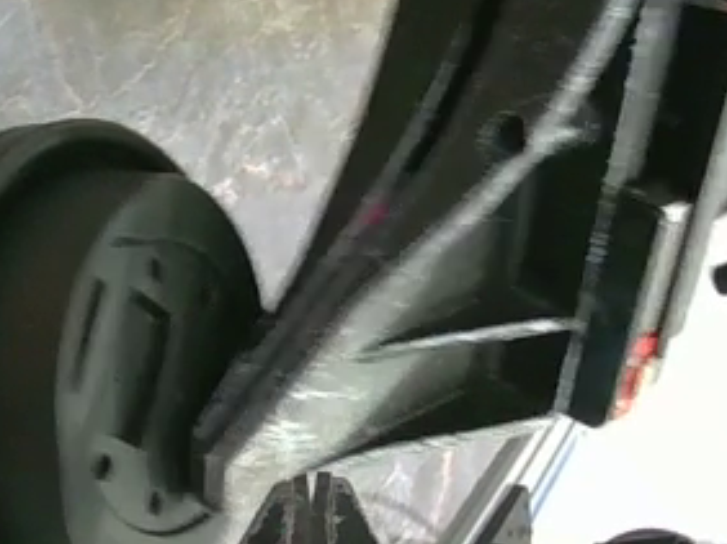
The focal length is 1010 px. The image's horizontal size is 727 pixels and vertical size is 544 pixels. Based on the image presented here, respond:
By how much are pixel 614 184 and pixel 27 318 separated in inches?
4.42

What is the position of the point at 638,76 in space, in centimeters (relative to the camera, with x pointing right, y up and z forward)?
(4.9, 3.5, 18.7)

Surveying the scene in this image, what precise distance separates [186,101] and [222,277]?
0.603 feet

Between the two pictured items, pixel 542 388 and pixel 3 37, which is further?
pixel 3 37

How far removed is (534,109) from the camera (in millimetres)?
180

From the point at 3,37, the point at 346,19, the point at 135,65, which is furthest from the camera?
the point at 346,19

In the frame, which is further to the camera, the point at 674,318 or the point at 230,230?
the point at 674,318

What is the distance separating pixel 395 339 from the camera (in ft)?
0.617

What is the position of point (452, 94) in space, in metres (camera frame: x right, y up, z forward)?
(0.016, 0.033, 0.193)

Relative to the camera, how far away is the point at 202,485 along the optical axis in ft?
0.567

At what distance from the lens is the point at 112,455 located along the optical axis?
152mm

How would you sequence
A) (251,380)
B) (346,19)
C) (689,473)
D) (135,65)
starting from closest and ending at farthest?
(251,380) < (135,65) < (346,19) < (689,473)

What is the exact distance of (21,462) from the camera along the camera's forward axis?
0.448 feet

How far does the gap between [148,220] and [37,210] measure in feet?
0.058

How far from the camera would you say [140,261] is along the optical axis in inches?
6.24

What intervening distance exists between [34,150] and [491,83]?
81 millimetres

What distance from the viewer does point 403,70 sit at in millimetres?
198

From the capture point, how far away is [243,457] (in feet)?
0.563

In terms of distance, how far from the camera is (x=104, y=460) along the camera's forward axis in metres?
0.151

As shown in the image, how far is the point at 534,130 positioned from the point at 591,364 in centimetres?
5.5

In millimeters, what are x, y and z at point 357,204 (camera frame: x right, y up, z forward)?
(-1, 12, 191)

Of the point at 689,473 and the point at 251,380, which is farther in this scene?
the point at 689,473

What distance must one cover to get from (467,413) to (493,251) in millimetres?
34
